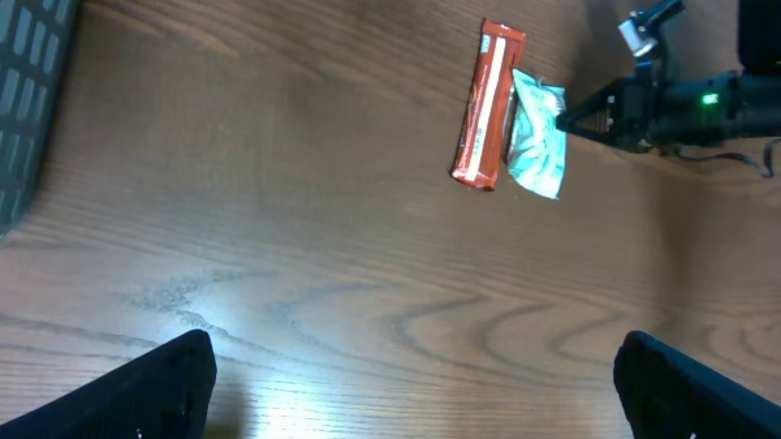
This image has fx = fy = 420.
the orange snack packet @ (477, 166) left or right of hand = right
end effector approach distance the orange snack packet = 13.5 in
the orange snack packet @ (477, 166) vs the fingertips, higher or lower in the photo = higher
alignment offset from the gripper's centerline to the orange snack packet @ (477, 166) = right by 2.6 in, down by 3.3 in
